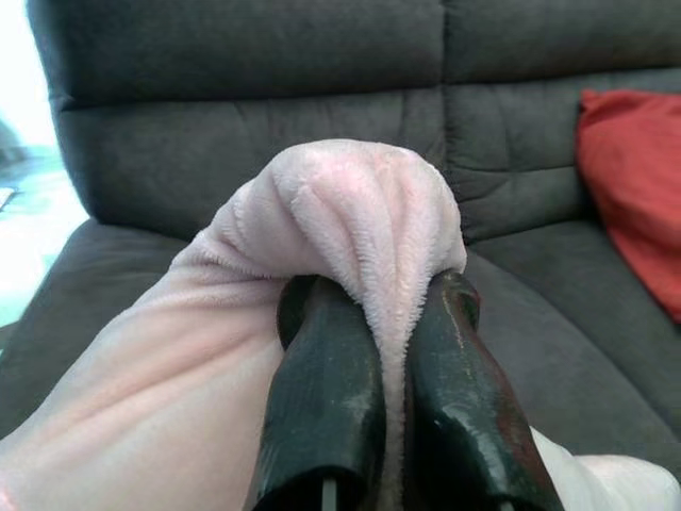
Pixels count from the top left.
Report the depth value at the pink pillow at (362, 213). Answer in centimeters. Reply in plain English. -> The camera is separated from the pink pillow at (362, 213) by 7.0 centimeters.
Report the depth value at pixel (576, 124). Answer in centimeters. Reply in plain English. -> The camera is separated from pixel (576, 124) by 92.4 centimeters.
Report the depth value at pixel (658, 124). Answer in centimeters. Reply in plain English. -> The camera is separated from pixel (658, 124) by 89.2 centimeters.
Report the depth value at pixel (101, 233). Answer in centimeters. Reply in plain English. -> The camera is separated from pixel (101, 233) by 66.8 centimeters.
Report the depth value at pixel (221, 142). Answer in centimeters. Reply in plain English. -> The camera is separated from pixel (221, 142) by 69.1 centimeters.
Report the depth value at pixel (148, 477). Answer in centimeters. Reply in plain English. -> The camera is separated from pixel (148, 477) by 8.9 centimeters.
